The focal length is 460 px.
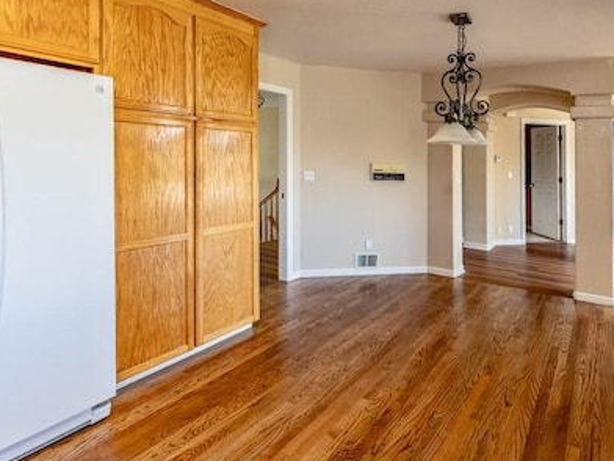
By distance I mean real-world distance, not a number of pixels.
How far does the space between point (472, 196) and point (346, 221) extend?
311 cm

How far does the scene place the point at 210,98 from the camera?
3.17 meters

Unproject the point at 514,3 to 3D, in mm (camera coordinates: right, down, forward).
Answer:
(1386, -1508, 2892)

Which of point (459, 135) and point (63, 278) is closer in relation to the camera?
point (63, 278)

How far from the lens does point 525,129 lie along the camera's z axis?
321 inches

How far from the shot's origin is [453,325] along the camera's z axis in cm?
377

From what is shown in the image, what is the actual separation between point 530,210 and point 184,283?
830 centimetres

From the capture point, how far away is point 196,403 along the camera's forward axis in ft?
8.67

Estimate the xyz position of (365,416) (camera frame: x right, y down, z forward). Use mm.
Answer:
(318, 969, 2427)

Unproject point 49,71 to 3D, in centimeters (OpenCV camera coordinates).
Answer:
(-114, -72, 215)

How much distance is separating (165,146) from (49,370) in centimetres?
137

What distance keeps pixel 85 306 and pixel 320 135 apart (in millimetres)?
3603

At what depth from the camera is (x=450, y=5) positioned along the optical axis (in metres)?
2.97

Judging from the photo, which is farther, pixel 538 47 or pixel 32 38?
pixel 538 47

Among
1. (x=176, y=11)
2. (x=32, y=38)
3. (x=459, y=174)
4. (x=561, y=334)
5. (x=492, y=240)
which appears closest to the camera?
(x=32, y=38)

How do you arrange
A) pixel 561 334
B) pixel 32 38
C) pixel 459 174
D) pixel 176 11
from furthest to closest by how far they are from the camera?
pixel 459 174
pixel 561 334
pixel 176 11
pixel 32 38

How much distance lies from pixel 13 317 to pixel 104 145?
0.87 m

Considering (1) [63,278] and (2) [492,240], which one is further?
(2) [492,240]

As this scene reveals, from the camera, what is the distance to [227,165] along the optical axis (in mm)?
3371

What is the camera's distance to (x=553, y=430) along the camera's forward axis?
219cm

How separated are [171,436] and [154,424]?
17 centimetres

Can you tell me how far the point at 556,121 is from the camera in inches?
308

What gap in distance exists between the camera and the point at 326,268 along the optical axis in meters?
5.56
